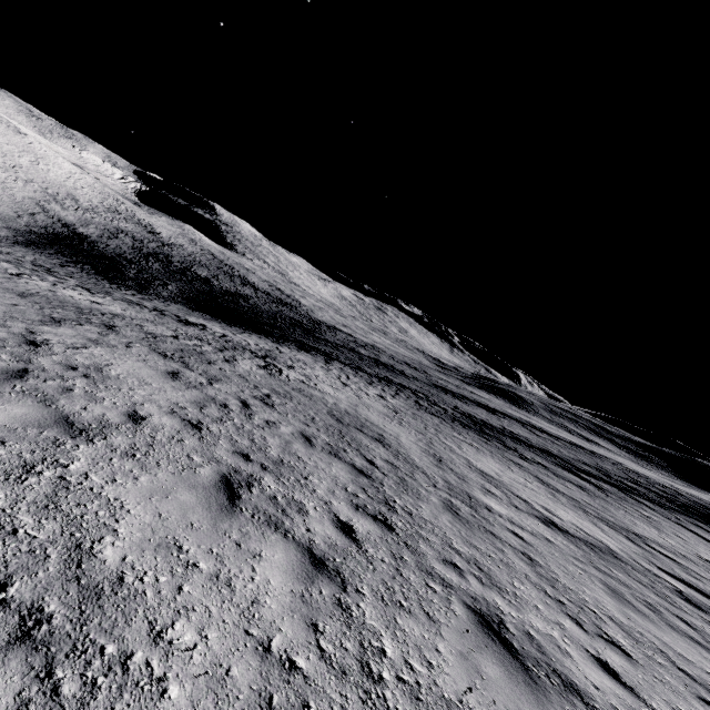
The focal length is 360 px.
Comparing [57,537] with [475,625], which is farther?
[475,625]

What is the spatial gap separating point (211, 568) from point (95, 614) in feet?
3.56

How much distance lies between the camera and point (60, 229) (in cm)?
6650

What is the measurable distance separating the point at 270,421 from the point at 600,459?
38481mm

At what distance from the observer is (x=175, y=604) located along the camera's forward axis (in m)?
3.09

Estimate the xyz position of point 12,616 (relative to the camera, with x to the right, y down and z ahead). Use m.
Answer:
(-2.37, 1.81, 2.46)

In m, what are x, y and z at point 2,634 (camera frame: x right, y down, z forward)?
(-2.32, 1.83, 2.33)

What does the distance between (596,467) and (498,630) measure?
32143mm

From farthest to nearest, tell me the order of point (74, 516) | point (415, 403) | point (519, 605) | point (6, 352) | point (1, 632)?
point (415, 403) → point (6, 352) → point (519, 605) → point (74, 516) → point (1, 632)

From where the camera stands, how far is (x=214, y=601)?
3.28 metres

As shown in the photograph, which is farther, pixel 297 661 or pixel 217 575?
pixel 217 575

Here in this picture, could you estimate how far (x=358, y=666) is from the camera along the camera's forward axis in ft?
10.8

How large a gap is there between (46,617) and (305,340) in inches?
1992

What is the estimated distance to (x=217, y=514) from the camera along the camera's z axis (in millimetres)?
4578

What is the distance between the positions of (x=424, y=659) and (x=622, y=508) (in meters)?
22.0

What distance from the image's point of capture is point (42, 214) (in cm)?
6719

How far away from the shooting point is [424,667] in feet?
11.9

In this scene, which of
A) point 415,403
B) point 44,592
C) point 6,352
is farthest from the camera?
point 415,403

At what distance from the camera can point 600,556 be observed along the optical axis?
10.7 meters

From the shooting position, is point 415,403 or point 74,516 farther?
point 415,403

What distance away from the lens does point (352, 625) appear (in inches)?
148

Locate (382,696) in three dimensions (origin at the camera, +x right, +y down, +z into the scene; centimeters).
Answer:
(24, 298, 310)

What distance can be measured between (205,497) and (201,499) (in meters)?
0.09
